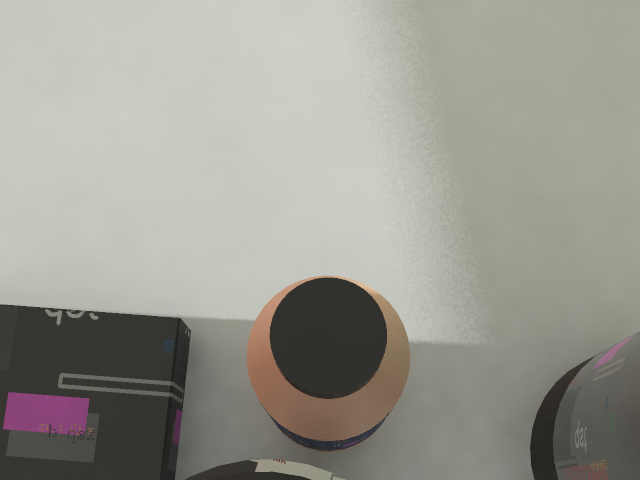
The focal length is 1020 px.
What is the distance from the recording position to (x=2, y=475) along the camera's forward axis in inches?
13.64

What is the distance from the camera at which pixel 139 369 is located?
35.5 centimetres

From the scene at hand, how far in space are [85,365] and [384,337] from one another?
0.137 m

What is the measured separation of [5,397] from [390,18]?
0.691 feet

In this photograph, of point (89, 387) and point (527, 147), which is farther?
point (527, 147)

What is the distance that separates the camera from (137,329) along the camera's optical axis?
1.176 feet

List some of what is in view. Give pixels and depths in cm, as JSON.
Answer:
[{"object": "bottle", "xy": [328, 361], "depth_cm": 25.9}]

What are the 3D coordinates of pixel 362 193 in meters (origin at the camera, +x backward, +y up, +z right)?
(-0.402, 0.018, 0.017)

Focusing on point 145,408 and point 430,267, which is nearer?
point 145,408

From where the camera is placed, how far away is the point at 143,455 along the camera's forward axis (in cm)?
34.8

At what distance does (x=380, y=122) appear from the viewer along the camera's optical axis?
409mm

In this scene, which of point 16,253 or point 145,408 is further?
point 16,253

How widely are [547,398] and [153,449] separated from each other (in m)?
0.142

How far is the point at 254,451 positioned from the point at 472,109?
0.159m

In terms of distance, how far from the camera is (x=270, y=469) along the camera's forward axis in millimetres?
250

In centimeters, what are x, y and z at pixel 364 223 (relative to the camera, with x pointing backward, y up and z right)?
(-39.9, 0.6, 1.7)

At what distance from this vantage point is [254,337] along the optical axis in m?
0.295

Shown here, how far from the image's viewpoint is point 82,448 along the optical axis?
349mm
